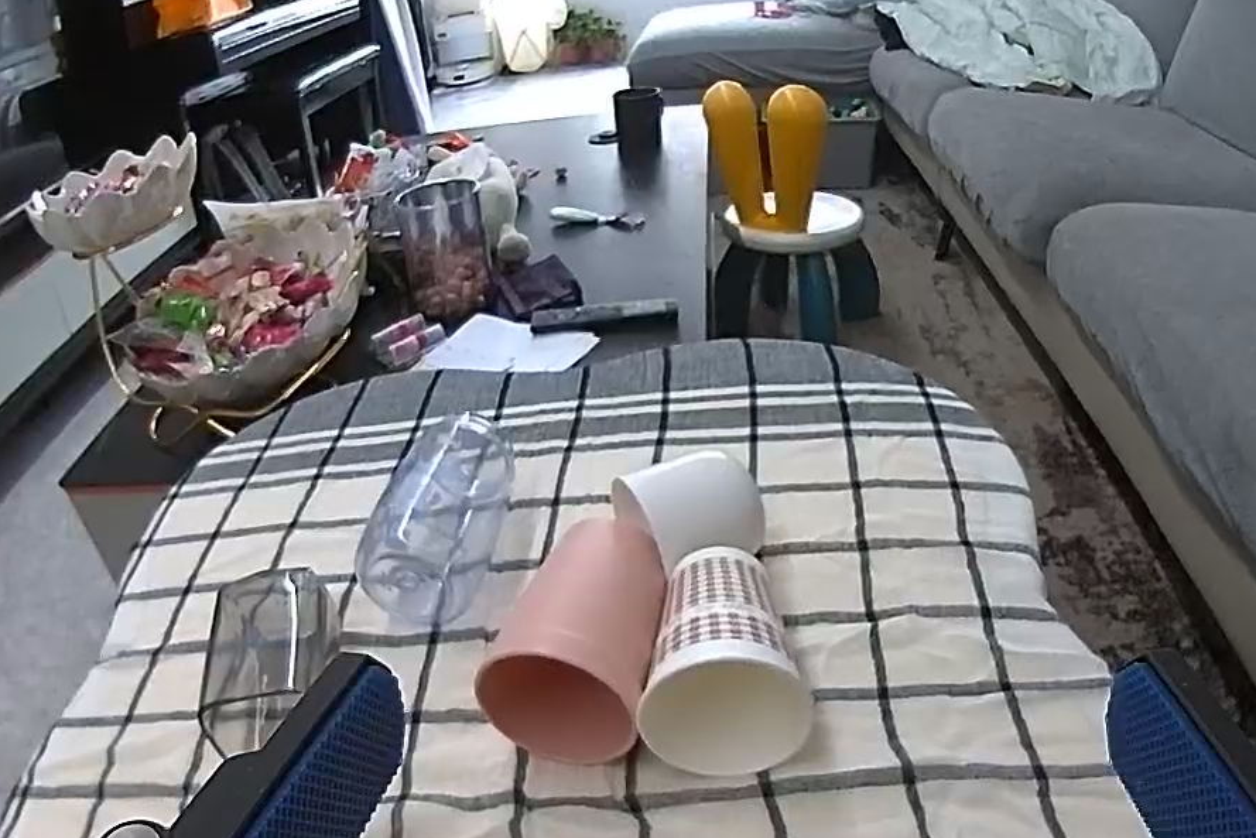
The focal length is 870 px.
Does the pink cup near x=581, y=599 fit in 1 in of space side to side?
No.
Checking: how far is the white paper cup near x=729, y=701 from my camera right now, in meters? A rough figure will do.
That's 0.34 m.
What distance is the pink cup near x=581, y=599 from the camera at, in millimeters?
It's about 367 mm away.
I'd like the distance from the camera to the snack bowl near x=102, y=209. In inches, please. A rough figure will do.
I'd estimate 24 in.
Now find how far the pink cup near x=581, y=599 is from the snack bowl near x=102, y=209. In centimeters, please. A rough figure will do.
About 62 cm apart.
